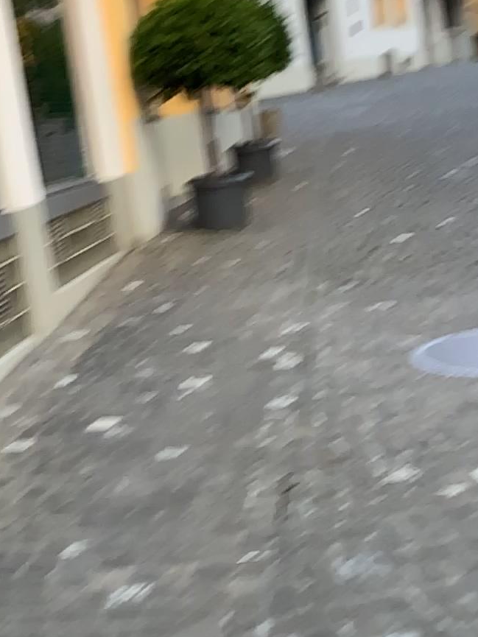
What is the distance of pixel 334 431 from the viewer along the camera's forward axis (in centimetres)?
452

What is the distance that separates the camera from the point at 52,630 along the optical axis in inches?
126

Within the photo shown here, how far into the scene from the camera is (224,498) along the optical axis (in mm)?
4021

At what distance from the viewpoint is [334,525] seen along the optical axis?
12.1ft

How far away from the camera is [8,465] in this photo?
4.59 metres

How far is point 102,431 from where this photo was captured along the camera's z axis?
15.9 feet

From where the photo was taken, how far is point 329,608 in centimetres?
316

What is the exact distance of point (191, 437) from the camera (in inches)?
184
